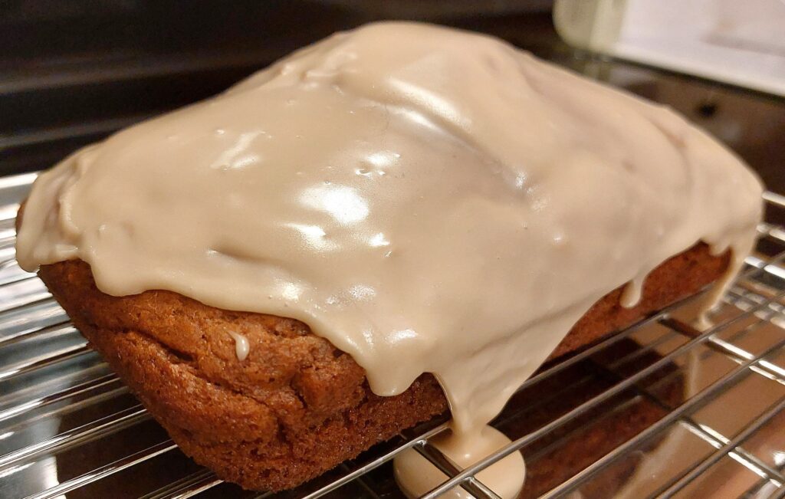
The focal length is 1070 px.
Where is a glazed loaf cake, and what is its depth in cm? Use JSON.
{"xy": [289, 371], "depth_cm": 28.7}
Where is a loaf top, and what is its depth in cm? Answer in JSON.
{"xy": [402, 204], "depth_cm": 30.4}
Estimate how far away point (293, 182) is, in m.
0.302
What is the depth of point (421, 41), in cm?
34.5
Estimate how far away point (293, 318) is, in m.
0.288
